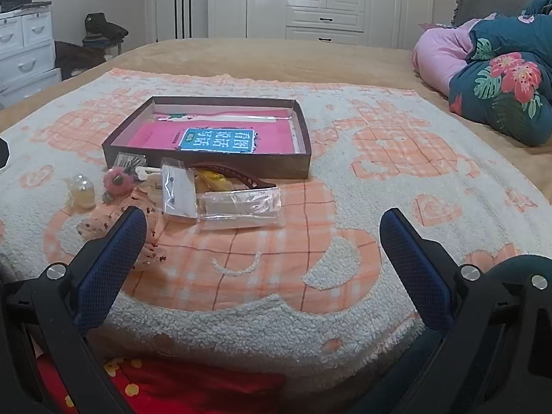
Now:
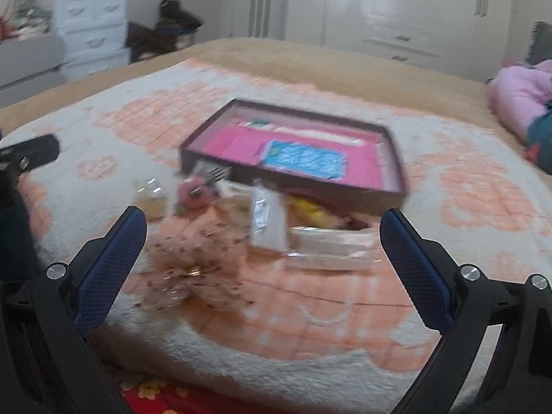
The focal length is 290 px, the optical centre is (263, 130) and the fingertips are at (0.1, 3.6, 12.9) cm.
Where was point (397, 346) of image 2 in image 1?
[311, 289]
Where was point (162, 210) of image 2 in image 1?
[92, 200]
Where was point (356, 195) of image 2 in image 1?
[262, 161]
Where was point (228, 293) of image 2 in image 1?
[147, 256]
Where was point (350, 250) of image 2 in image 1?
[253, 206]
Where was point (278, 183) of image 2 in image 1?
[185, 160]
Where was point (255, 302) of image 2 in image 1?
[173, 262]
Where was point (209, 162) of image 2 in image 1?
[127, 153]
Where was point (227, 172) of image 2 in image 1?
[144, 160]
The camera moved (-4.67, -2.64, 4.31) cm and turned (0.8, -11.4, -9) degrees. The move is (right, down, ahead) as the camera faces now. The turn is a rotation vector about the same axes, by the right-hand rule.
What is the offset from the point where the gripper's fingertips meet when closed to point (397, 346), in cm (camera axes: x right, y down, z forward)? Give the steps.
Same point in image 1: (311, 289)
Lens distortion: too large to triangulate
Depth ≈ 16.8 cm
Right of the camera ≈ 11.0 cm
Down from the camera ≈ 17.7 cm
From the fingertips = (right, down, depth) - fingertips = (11.0, 17.7, 16.8) - (0.1, 3.6, 12.9) = (10.9, 14.1, 3.9) cm
Between the fingers? no
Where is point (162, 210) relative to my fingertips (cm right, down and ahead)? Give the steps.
Same point in image 1: (92, 200)
Lens distortion: large, but it mostly cancels out here
Corrected for the turn = (92, 200) rotated by (-0.8, 11.4, 9) degrees = (154, 177)
Disparity in y = 177 - 210 = -33 px
Pixels from centre = 177 - 130 = 47 px
Depth = (focal length * move down - pixels from centre * move ahead) / disparity = (290 * (-2.64) - 47 * 4.31) / (-33) = (-765.6 - 202.57) / (-33) = -968.17 / (-33) = 29.3 cm
Right of the camera ≈ -11.0 cm
Down from the camera ≈ 8.6 cm
From the fingertips = (right, down, depth) - fingertips = (-11.0, 8.6, 29.3) - (0.1, 3.6, 12.9) = (-11.1, 5.0, 16.4) cm
Between the fingers? no
